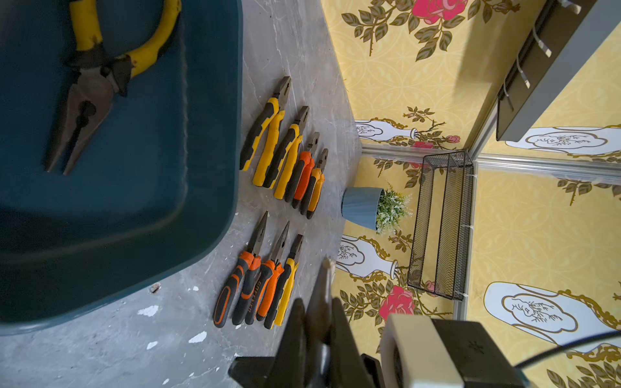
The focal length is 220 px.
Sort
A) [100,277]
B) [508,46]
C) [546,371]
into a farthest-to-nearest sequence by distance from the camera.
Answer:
[546,371]
[508,46]
[100,277]

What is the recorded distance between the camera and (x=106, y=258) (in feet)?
0.54

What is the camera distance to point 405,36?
19.22 inches

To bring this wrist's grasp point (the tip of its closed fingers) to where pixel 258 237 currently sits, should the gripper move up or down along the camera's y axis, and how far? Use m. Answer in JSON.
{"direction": "down", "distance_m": 0.022}

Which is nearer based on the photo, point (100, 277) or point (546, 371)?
point (100, 277)

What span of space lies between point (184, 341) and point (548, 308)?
0.90 metres

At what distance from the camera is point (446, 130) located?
0.72 meters

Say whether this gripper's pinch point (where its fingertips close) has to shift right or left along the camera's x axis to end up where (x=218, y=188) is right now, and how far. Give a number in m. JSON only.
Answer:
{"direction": "left", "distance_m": 0.093}

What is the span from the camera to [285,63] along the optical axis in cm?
35.9

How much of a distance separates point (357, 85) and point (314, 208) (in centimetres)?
39.0

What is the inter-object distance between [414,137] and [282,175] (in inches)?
24.41

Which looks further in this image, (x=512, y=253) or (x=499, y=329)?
(x=512, y=253)

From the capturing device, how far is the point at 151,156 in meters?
0.20

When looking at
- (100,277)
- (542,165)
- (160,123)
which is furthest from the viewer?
(542,165)

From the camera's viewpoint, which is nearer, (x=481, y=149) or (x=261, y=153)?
(x=261, y=153)

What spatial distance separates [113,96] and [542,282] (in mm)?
997

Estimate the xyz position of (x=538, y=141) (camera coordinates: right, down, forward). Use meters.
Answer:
(0.667, -0.129, 0.639)

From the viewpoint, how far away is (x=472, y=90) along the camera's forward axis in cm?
56.5

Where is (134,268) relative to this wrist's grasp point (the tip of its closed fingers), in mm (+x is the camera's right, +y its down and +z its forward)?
(-129, 4, 62)

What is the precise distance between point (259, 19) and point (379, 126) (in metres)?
0.60

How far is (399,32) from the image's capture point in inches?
19.05

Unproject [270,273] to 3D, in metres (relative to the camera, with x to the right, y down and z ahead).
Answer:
(-0.070, 0.137, 0.370)

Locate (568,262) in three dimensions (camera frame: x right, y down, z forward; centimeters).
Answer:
(74.0, 20.2, 62.4)

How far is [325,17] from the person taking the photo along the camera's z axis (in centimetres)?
49.6

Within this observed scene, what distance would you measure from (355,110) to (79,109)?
71.9 centimetres

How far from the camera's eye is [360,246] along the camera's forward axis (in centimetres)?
84.5

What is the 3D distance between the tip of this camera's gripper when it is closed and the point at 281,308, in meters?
0.40
